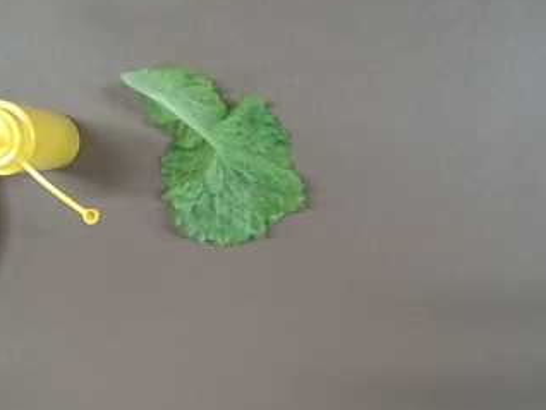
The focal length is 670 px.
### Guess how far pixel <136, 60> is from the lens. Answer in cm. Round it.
~55 cm

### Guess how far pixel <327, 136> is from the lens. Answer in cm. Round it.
~57 cm

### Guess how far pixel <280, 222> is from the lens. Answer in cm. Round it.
~57 cm

